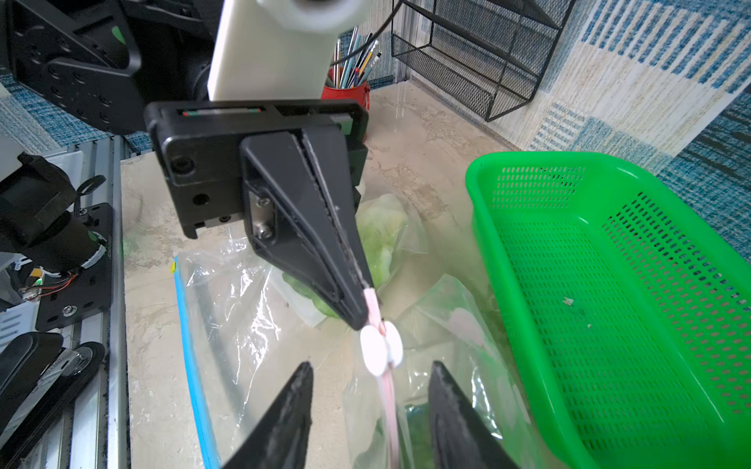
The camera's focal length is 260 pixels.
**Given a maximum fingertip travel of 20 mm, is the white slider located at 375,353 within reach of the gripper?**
Yes.

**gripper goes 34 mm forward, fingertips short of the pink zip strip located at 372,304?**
No.

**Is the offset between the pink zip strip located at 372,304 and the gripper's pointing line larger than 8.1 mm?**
Yes.

